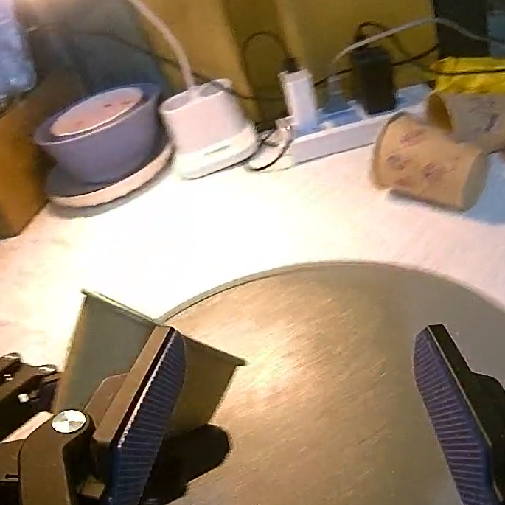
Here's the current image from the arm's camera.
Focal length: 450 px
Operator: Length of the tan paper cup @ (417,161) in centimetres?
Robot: 9.6cm
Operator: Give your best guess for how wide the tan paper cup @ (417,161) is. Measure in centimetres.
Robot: 5.9cm
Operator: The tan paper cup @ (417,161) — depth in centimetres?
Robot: 35.3cm
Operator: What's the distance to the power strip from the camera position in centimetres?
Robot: 47.6cm
